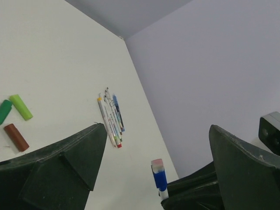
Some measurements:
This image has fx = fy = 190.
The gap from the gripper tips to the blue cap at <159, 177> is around 6.8cm.
